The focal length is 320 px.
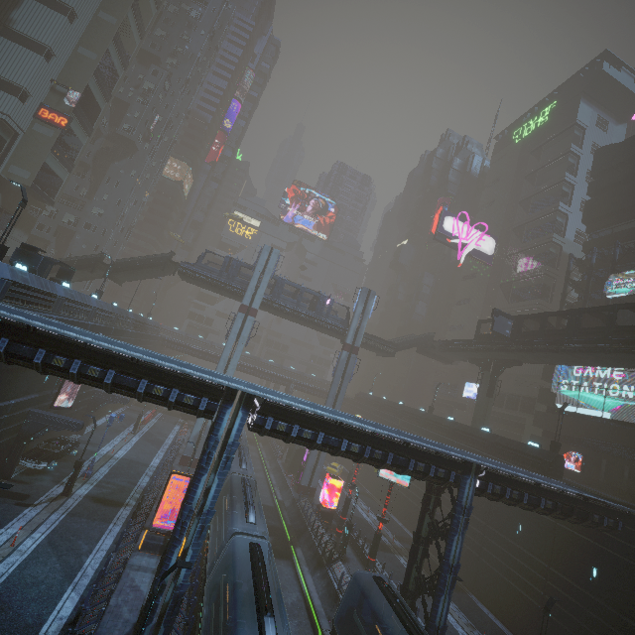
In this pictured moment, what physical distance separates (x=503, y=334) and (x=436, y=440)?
1527cm

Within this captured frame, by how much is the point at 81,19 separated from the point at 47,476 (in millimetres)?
52987

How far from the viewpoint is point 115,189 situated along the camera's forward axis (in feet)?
184

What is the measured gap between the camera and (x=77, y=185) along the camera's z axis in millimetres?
56094

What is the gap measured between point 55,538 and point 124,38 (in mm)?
59864

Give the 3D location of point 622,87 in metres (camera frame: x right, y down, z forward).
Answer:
(55.31, -41.64, 57.56)

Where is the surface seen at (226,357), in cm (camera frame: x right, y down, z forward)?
(-1062, 470, 3712)

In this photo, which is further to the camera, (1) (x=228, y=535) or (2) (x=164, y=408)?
(2) (x=164, y=408)

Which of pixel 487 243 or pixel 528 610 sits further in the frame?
pixel 487 243

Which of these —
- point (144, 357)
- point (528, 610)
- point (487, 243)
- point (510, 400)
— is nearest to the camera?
point (144, 357)

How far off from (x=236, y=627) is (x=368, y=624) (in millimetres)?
7091

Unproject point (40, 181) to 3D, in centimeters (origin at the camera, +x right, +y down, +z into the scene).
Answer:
(-3469, -1707, 3972)

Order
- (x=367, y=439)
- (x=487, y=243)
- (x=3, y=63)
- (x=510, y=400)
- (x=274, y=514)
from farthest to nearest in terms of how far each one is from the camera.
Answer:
(x=487, y=243) > (x=510, y=400) > (x=3, y=63) > (x=274, y=514) > (x=367, y=439)

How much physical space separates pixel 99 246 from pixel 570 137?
86340 mm

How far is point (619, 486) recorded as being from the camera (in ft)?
98.7

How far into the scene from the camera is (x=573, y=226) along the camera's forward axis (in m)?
54.6

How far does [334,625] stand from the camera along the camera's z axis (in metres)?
16.2

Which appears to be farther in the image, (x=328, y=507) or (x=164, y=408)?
(x=164, y=408)

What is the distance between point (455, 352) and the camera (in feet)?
146

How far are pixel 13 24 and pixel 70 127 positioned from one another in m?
10.4

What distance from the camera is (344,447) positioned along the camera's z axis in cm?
1591

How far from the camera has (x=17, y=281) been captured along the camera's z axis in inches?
702

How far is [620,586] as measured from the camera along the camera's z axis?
2009 centimetres
